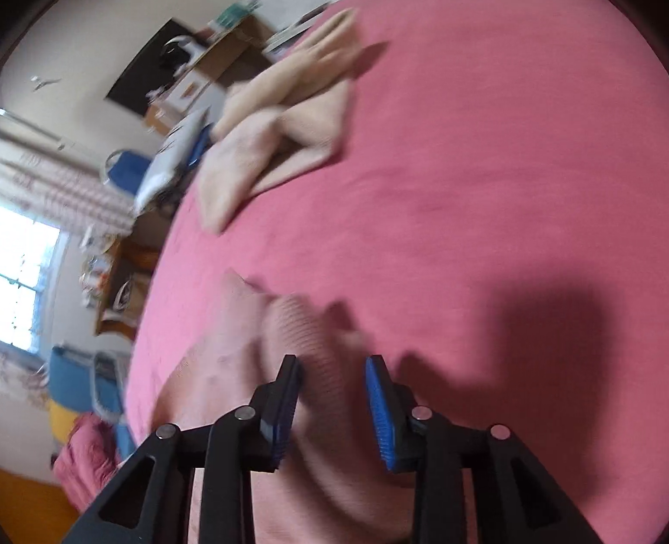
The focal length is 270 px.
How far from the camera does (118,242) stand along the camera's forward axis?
104.9 centimetres

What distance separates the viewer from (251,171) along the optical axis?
0.269 m

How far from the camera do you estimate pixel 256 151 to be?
0.827 ft

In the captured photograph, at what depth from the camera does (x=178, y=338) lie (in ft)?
1.064

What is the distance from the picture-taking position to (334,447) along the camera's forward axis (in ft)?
0.355

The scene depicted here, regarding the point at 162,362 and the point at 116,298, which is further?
the point at 116,298

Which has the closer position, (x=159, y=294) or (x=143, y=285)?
(x=159, y=294)

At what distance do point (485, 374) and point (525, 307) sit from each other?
3.9 cm

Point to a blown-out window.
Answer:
[22, 274]

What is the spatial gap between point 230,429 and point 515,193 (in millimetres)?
181

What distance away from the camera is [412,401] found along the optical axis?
84 mm

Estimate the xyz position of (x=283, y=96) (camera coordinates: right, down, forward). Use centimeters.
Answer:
(-5.5, -19.6, 24.8)

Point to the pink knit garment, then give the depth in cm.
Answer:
(320, 423), 11.3 cm

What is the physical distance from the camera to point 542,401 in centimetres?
8.7

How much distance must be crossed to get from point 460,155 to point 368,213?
8.1cm

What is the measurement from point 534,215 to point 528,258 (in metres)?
0.028

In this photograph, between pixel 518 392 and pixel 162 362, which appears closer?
pixel 518 392

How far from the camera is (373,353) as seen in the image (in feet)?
0.498

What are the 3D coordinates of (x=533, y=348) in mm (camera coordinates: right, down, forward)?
(97, 35, 100)
